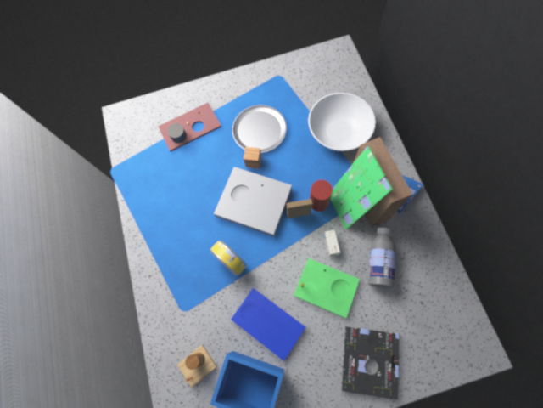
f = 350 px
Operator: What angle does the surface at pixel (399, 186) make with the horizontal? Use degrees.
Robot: 0
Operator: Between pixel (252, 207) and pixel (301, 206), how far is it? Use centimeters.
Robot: 12.7
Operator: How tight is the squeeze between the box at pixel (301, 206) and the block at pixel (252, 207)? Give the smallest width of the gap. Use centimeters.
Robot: 1.0
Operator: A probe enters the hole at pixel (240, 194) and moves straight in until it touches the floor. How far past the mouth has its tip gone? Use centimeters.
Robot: 0.8
